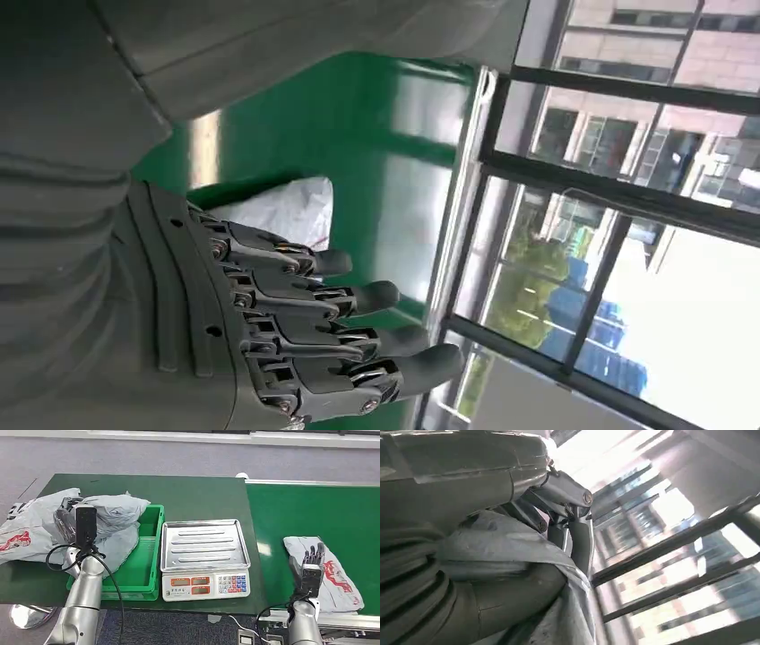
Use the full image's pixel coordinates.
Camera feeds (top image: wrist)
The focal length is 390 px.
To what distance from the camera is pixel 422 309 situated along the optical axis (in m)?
0.836
